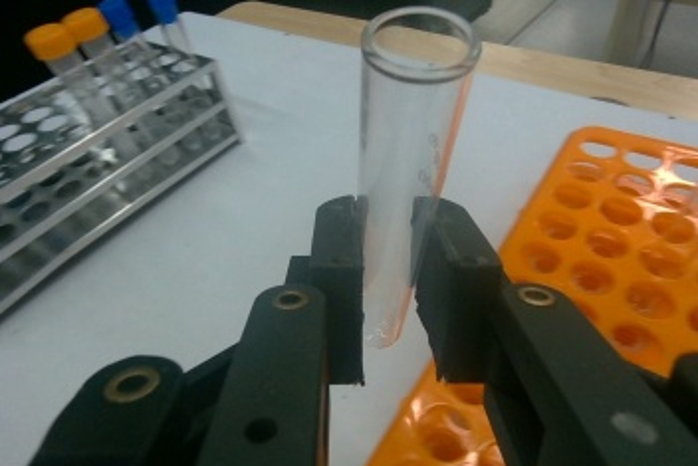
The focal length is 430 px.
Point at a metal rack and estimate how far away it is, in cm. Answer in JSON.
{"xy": [40, 165], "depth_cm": 25.1}
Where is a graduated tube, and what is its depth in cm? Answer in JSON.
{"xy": [419, 40], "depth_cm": 6.8}
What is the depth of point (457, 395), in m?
0.157
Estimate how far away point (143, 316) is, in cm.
25.9
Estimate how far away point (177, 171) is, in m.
0.327
